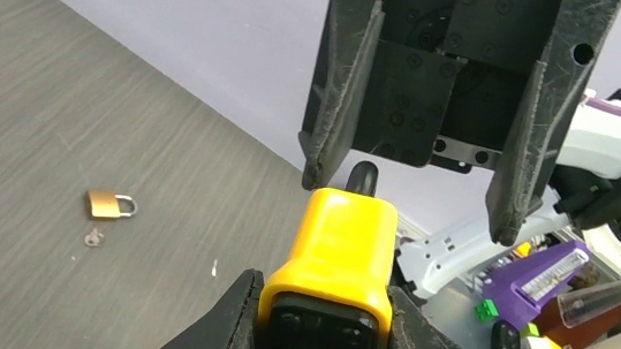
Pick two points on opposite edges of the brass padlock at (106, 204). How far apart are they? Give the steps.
Physical size ≈ 5.5 cm
Edge pixels: (89, 204), (135, 204)
Size in pixels = 135 - 89 = 46 px
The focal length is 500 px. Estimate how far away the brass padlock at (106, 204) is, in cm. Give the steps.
Depth = focal length × physical size / size in pixels = 500 × 5.5 / 46 = 59.8 cm
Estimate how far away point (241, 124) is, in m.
0.84
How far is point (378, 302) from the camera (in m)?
0.11
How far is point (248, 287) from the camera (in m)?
0.13
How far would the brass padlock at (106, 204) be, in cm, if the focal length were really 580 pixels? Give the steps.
Depth = focal length × physical size / size in pixels = 580 × 5.5 / 46 = 69.3 cm
